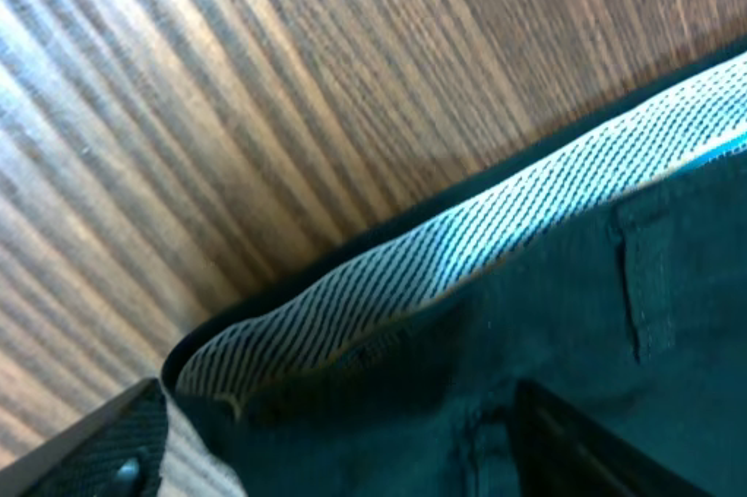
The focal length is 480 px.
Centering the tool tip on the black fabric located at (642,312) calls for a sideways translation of 7.6 cm to the right.
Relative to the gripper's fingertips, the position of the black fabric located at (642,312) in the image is higher.
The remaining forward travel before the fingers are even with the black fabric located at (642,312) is 2.7 cm.
